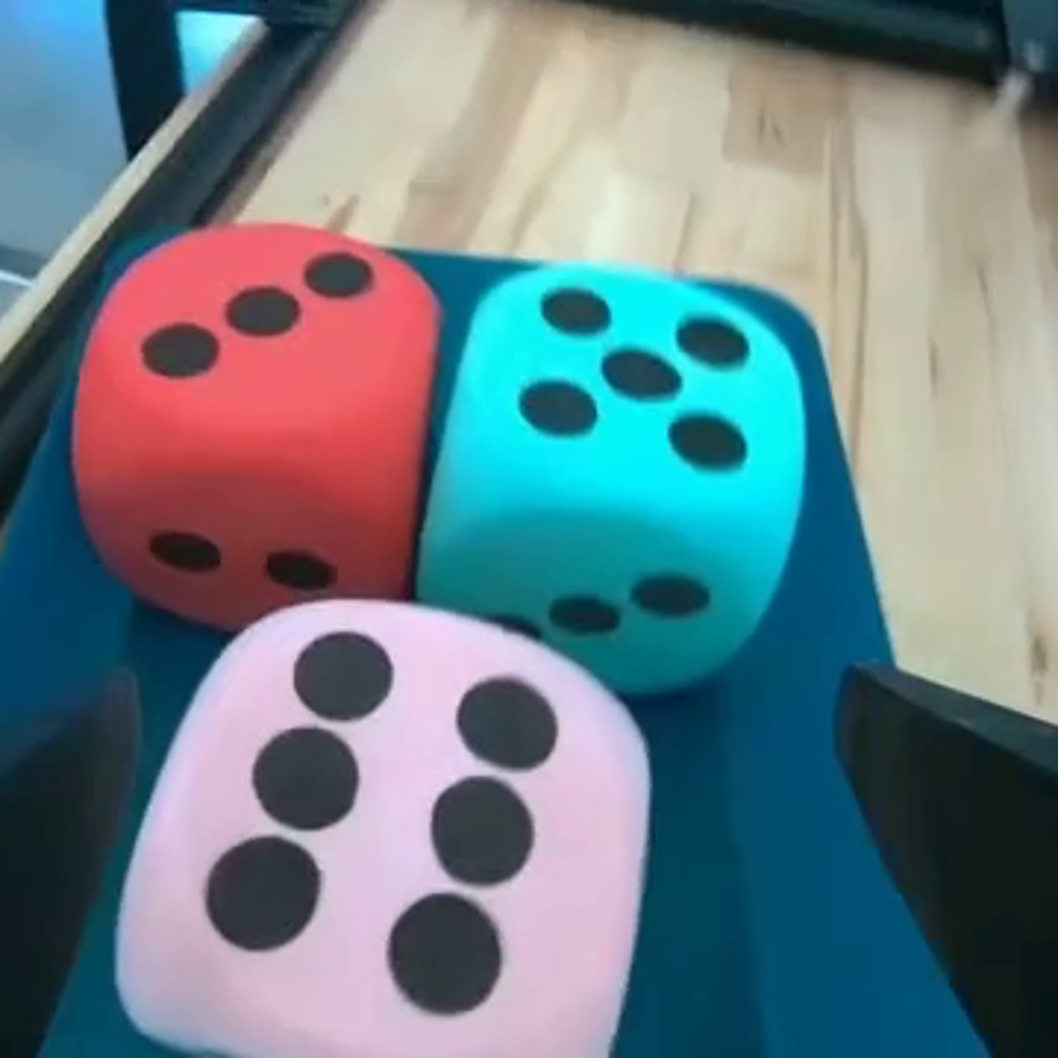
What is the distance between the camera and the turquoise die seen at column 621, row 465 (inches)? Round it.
Estimated at 8 inches.

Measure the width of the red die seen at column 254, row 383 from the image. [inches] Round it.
Around 3 inches across.

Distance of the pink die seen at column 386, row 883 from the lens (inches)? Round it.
Estimated at 6 inches.

